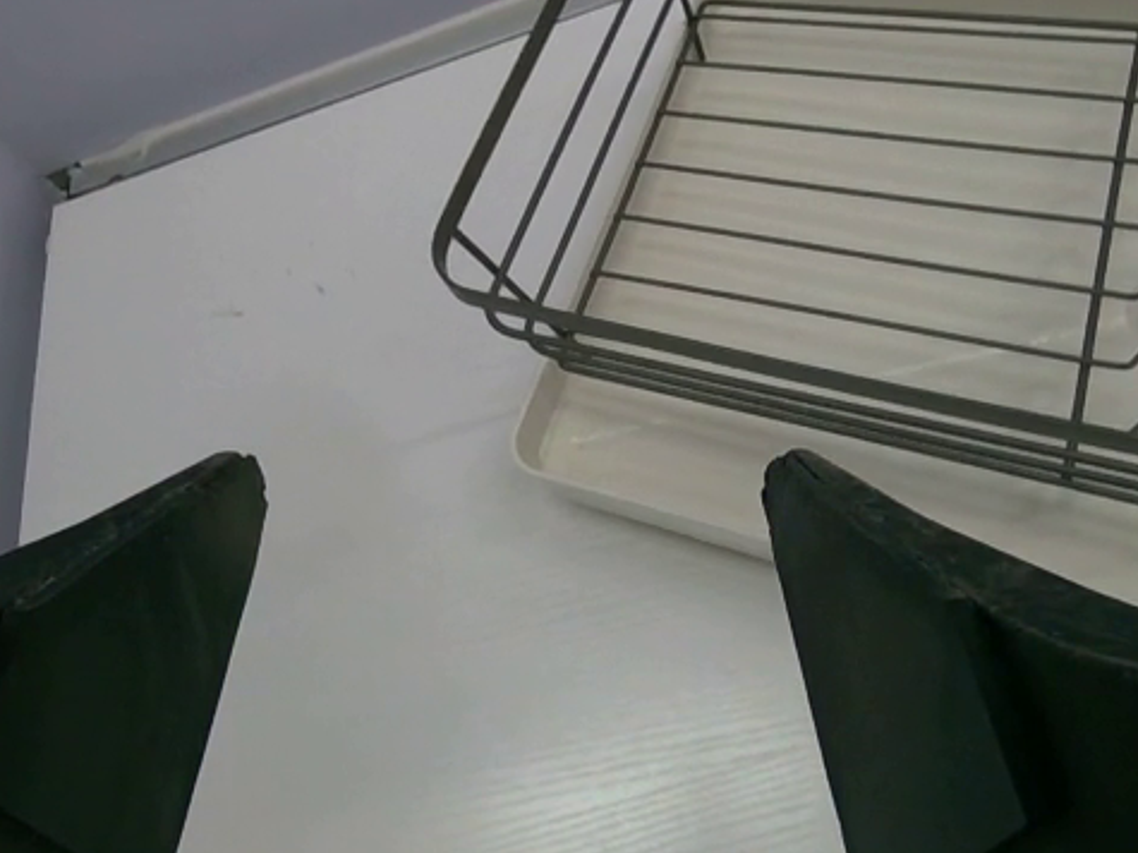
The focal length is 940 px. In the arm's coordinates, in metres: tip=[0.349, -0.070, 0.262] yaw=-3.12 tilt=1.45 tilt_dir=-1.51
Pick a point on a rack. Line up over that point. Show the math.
Rack: pixel (957, 207)
Spot straight below the gripper: (711, 734)
Gap right in the picture ≈ 0.124 m
Gap up in the picture ≈ 0.190 m
Picture right, in the arm's axes = (cos(yaw), sin(yaw)) = (cos(-3.12), sin(-3.12)) = (-1.000, -0.022)
Picture up, in the arm's axes = (-sin(yaw), cos(yaw)) = (0.022, -1.000)
Move = gap right × picture right + gap up × picture up = 0.124 × (-1.000, -0.022) + 0.190 × (0.022, -1.000) = (-0.120, -0.193) m
Target = tip + move = (0.349, -0.070) + (-0.120, -0.193) = (0.229, -0.263) m
Length of the move = √((-0.120)² + (-0.193)²) = 0.227 m
Already lined up (within 0.02 m)? 0.227 ≥ 0.02, so no
